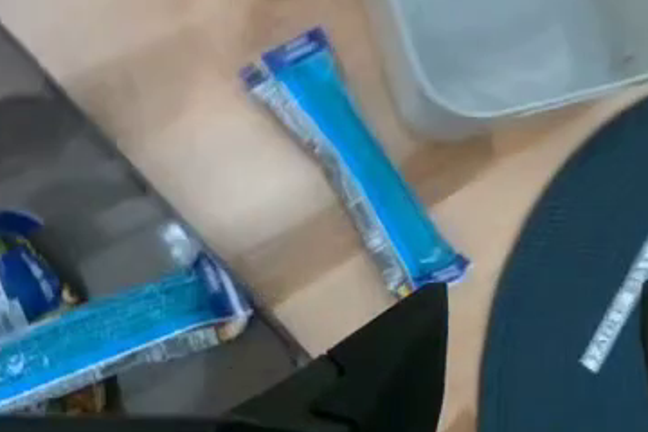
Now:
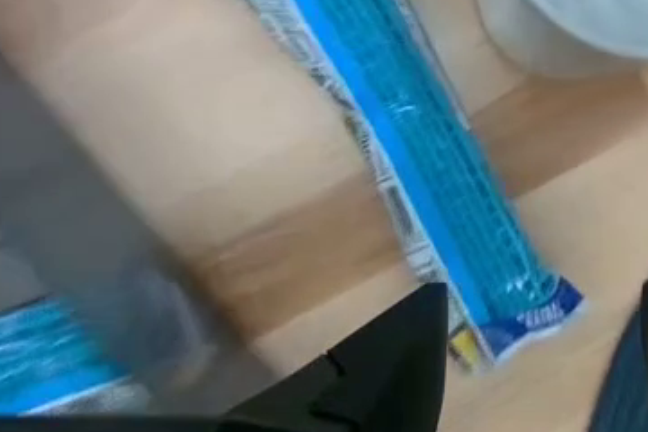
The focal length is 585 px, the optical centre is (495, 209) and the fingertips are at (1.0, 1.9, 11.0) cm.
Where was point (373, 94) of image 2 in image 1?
[345, 153]
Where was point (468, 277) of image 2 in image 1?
[406, 251]
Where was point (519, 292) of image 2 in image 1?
[434, 260]
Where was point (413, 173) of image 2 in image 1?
[371, 193]
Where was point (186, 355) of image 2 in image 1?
[233, 316]
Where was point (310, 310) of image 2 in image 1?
[306, 288]
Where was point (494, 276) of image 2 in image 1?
[419, 251]
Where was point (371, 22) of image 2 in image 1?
[342, 114]
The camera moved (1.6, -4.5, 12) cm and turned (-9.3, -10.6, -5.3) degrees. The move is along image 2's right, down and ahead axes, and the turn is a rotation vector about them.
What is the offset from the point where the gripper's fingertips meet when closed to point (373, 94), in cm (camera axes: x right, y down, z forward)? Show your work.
Same point in image 1: (345, 153)
Lens distortion: small
Without the rotation = (345, 153) rotated by (9.3, 10.6, 5.3) degrees = (464, 49)
Parallax in x = 464 - 373 = 91 px
Pixels from centre = 464 - 495 = -31 px
Depth = (focal length * move right - pixels from centre * move ahead) / parallax = (585 * 1.6 - (-31) * 12) / 91 = (936 - (-372)) / 91 = 1308 / 91 = 14.4 cm
Right of the camera = (x - centre x) * depth / focal length = (373 - 495) * 14.4 / 585 = -3.0 cm
Down from the camera = (y - centre y) * depth / focal length = (94 - 209) * 14.4 / 585 = -2.8 cm
From the fingertips = (right, down, depth) - fingertips = (-3.0, -2.8, 14.4) - (1.0, 1.9, 11.0) = (-4.0, -4.7, 3.4) cm
Would the fingertips close on that exact spot? no
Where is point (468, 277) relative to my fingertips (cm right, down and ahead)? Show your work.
Same point in image 1: (406, 251)
Lens distortion: small
Without the rotation = (406, 251) rotated by (9.3, 10.6, 5.3) degrees = (516, 152)
Parallax in y = 152 - 277 = -125 px
Pixels from centre = 152 - 209 = -57 px
Depth = (focal length * move down - pixels from centre * move ahead) / parallax = (585 * (-4.5) - (-57) * 12) / (-125) = (-2632.5 - (-684)) / (-125) = -1948.5 / (-125) = 15.6 cm
Right of the camera = (x - centre x) * depth / focal length = (468 - 495) * 15.6 / 585 = -0.7 cm
Down from the camera = (y - centre y) * depth / focal length = (277 - 209) * 15.6 / 585 = 1.8 cm
From the fingertips = (right, down, depth) - fingertips = (-0.7, 1.8, 15.6) - (1.0, 1.9, 11.0) = (-1.7, -0.1, 4.6) cm
Would the fingertips close on that exact spot? no
